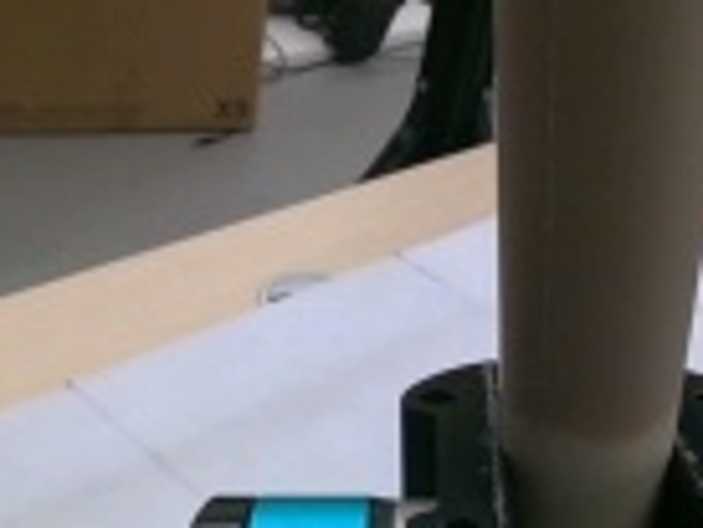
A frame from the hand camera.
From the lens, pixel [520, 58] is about seven centimetres away.
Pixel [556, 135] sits seven centimetres from the camera.
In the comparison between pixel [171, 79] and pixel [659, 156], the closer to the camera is pixel [659, 156].
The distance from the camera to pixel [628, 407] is eight centimetres.
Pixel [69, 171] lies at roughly one hundred ninety-seven centimetres from the camera.
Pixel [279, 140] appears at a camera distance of two hundred twenty centimetres.
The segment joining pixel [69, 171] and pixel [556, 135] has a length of one hundred ninety-seven centimetres.
